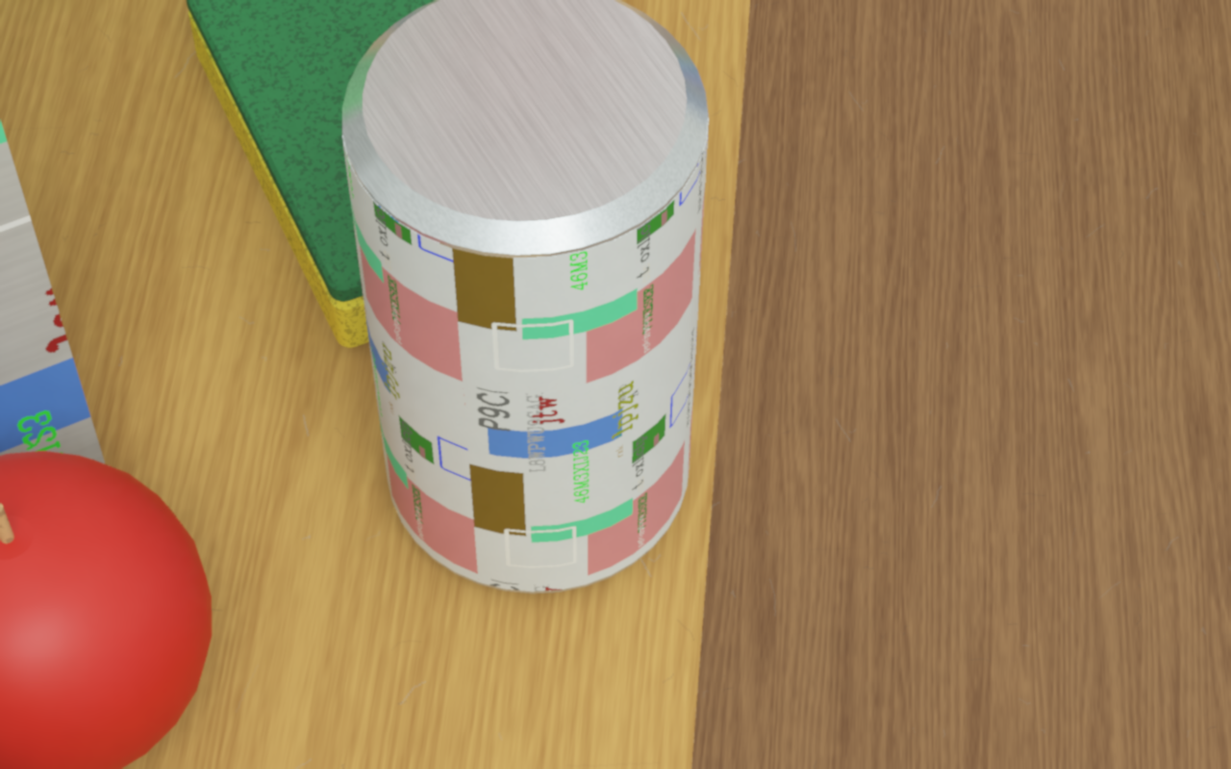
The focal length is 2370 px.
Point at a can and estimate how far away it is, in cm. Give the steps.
Position in the image: (530, 280)
Endpoints: (364, 296), (698, 296)
Size in pixels = 698 - 364 = 334 px
Real size ≈ 6.3 cm
Distance from the camera = focal length × real size / size in pixels = 2370 × 6.3 / 334 = 44.7 cm
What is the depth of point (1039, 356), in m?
1.611
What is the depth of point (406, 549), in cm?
51.1
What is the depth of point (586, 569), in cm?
49.6
